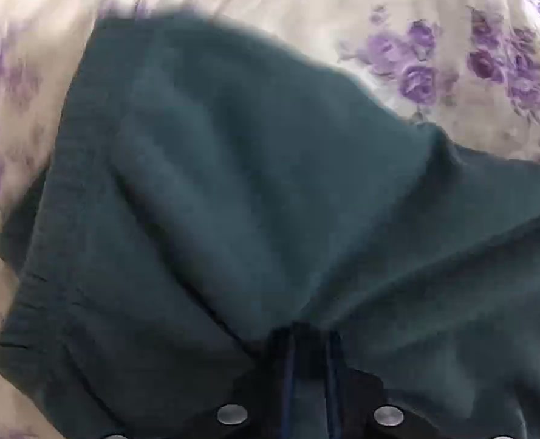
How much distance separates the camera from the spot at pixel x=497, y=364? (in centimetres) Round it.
13 cm.
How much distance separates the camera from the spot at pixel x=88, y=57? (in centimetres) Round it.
11 cm.
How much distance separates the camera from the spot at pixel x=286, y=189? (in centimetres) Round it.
12 cm.
